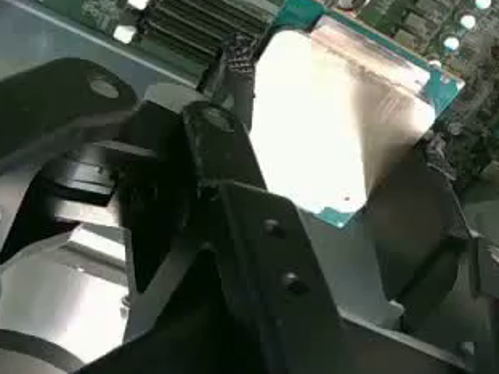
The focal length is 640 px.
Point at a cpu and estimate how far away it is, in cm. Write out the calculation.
Position in the image: (342, 106)
Edges: (255, 72), (398, 154)
Size in the image = √((398 − 255)² + (154 − 72)²) = 165 px
True size ≈ 3.9 cm
Distance from the camera = focal length × true size ÷ size in the image = 640 × 3.9 ÷ 165 = 15.1 cm
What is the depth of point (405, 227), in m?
0.137
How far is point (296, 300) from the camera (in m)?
0.076
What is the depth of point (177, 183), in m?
0.103
